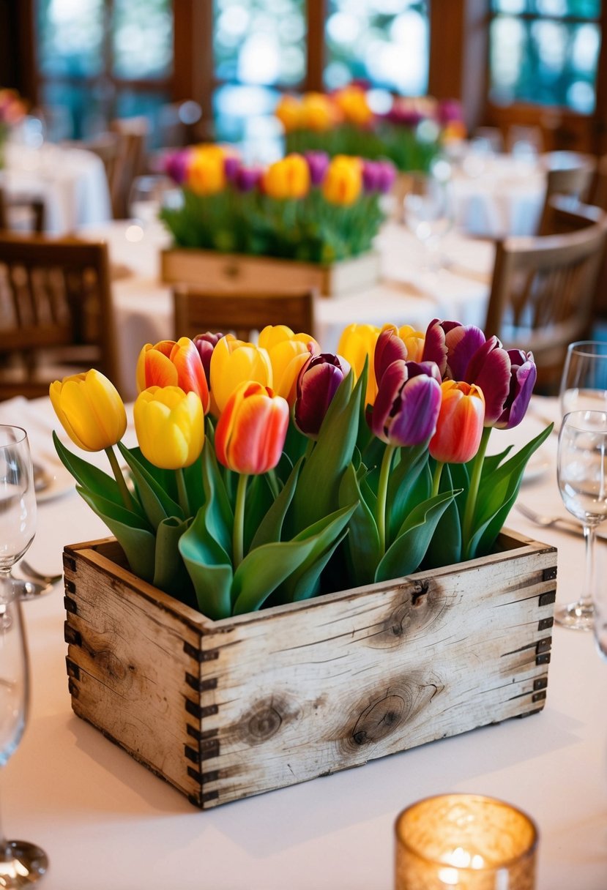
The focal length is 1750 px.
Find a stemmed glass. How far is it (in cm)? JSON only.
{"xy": [429, 214], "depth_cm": 290.6}
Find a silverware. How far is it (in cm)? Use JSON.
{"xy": [552, 520], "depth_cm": 155.0}
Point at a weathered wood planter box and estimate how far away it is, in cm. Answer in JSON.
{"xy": [305, 667], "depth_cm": 110.1}
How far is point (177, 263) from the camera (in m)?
2.733
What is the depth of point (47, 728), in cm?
119.1
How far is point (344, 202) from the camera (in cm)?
269.3
